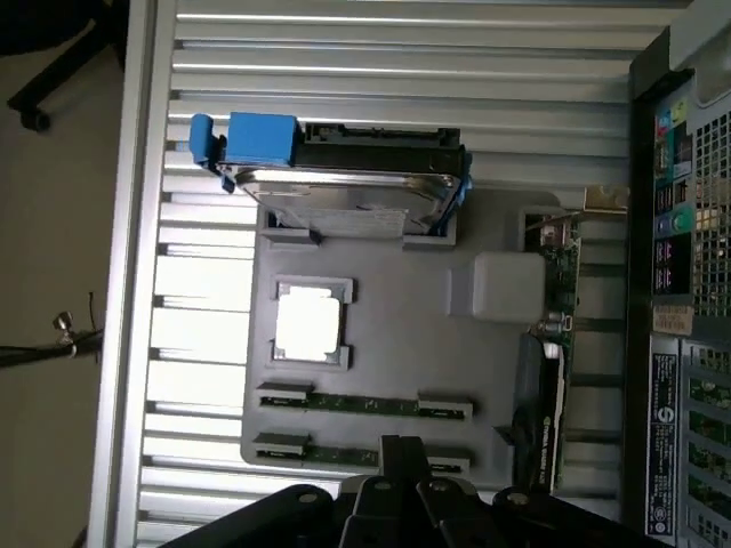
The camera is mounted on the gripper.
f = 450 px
The distance from the camera to the point at (x=32, y=331) exceeds that to the point at (x=533, y=299) by 1.09 m.
As the crow flies, the point at (x=146, y=66) to the point at (x=533, y=299) is 0.34 m.
The camera sees the point at (x=146, y=66) at a depth of 0.35 m.
